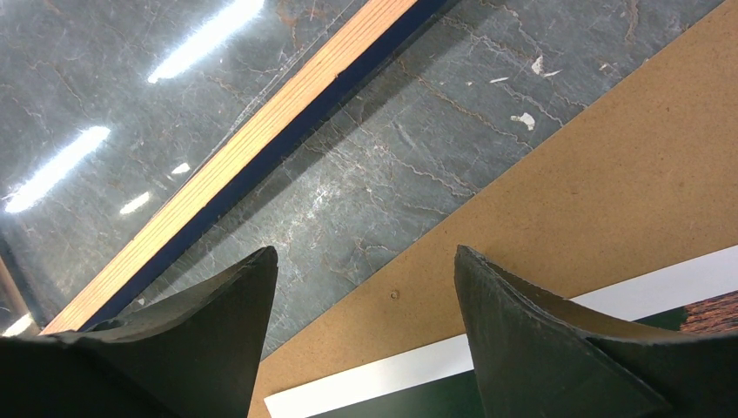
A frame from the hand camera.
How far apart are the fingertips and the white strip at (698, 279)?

I estimate 131 millimeters.

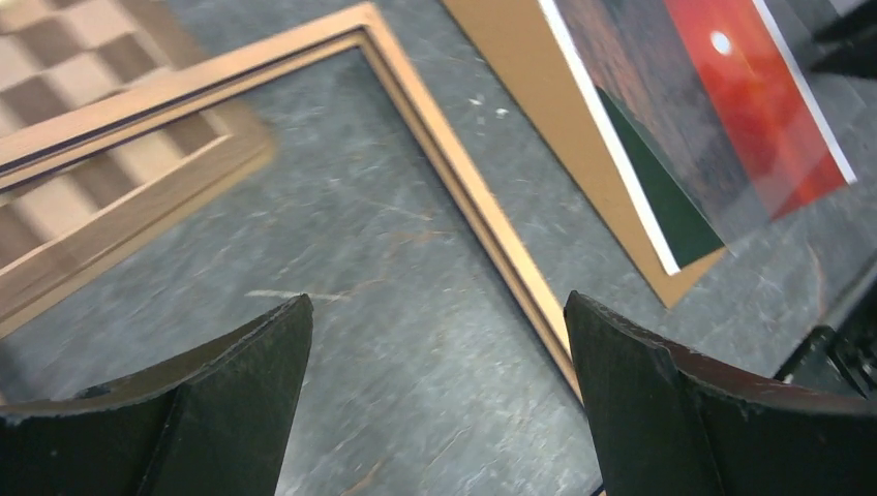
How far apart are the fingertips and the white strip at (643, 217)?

I estimate 327 millimeters.

